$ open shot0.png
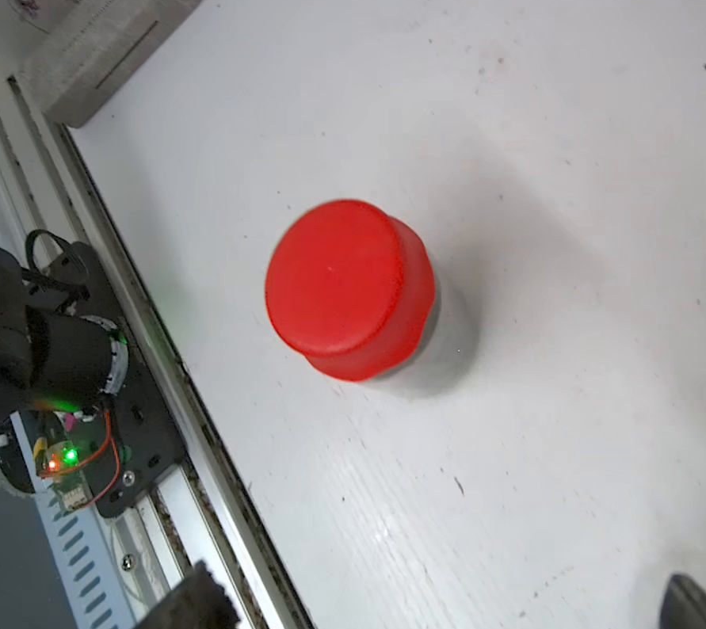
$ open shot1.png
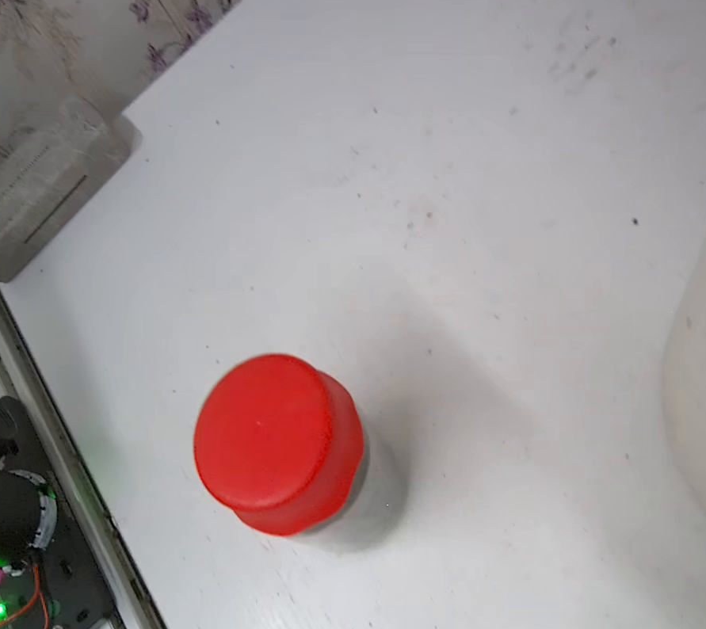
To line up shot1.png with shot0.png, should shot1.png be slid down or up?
up
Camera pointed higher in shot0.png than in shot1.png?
no
